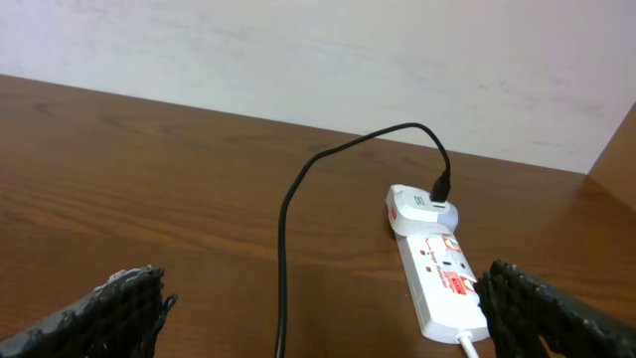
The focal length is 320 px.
Depth-wise, along the approach, the charger at [422, 219] lies in front of the fingers by 22.1 cm.
With respect to the fingers, the charger at [422, 219] is located on the right.
